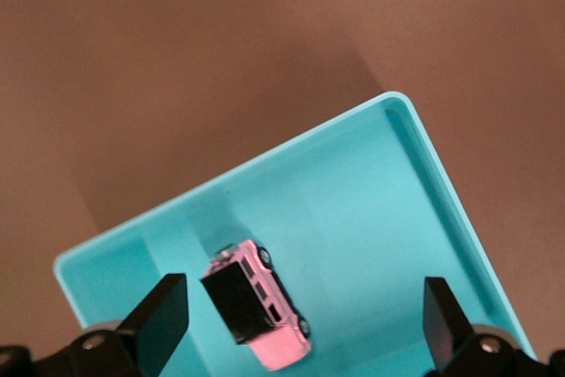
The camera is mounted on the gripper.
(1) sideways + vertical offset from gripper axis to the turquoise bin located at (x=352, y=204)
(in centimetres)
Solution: Go 2.9 centimetres to the right and 3.1 centimetres down.
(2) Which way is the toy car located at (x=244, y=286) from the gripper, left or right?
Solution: Left, I think.
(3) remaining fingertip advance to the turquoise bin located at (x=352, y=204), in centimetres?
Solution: Around 22.5 centimetres forward.
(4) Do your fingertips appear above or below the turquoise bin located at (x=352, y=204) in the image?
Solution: The fingertips appear below the turquoise bin located at (x=352, y=204) in the image.
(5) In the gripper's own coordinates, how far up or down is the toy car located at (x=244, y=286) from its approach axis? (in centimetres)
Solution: The TCP, moving up or down in the gripper's own frame to center on the toy car located at (x=244, y=286), needs to go 9.4 centimetres down.
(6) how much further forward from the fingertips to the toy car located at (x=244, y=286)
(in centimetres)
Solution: 18.4 centimetres ahead.
